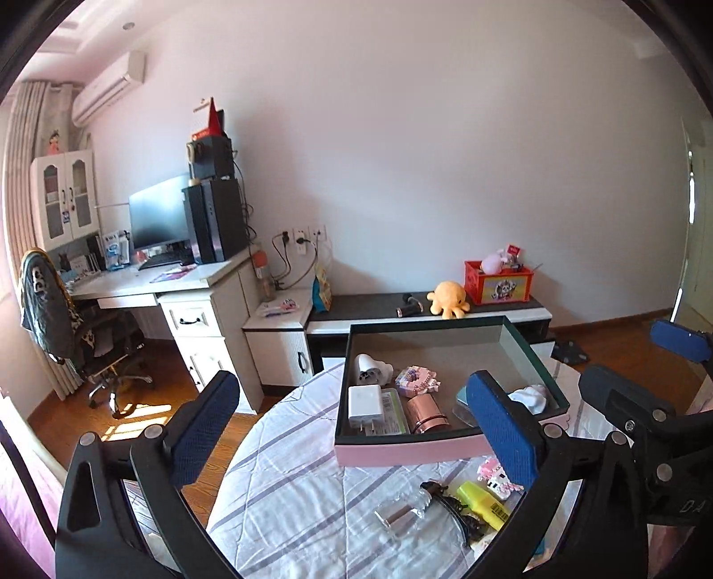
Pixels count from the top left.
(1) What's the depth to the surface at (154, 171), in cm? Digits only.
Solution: 127.7
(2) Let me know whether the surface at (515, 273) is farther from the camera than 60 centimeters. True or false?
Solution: True
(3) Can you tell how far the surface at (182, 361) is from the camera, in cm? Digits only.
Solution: 161.4
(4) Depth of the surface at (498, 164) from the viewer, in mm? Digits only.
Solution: 1171
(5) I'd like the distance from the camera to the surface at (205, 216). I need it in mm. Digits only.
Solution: 1034
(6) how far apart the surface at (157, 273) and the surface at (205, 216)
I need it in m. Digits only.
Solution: 0.420
